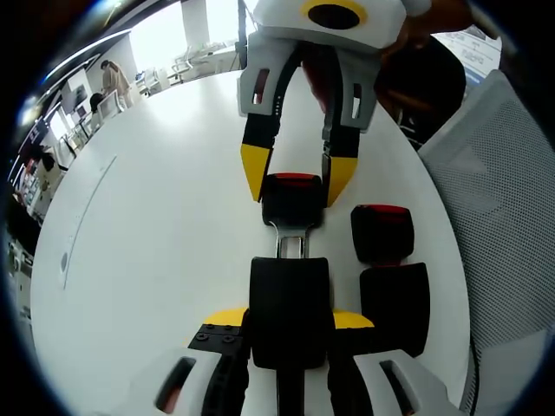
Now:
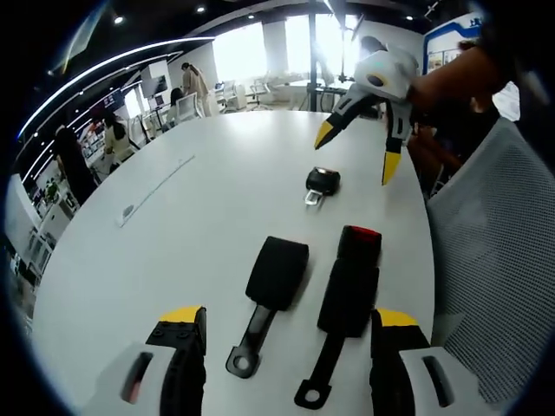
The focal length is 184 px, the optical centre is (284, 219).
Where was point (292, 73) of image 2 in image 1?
[214, 43]
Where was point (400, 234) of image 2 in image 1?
[413, 201]
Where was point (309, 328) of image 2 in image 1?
hidden
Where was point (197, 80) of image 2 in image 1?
[117, 76]
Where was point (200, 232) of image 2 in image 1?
[148, 278]
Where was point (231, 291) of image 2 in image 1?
hidden
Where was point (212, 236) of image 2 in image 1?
[165, 280]
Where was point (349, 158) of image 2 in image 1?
[315, 111]
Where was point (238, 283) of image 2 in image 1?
hidden
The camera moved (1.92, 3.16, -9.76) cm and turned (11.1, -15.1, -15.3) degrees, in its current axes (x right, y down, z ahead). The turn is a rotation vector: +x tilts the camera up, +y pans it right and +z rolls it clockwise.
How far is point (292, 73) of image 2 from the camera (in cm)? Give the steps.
In image 1: (214, 43)
Lens distortion: too large to triangulate
Estimated depth ≈ 280.9 cm
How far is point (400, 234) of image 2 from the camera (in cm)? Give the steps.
In image 1: (413, 201)
Lens distortion: too large to triangulate
Estimated depth ≈ 22.2 cm
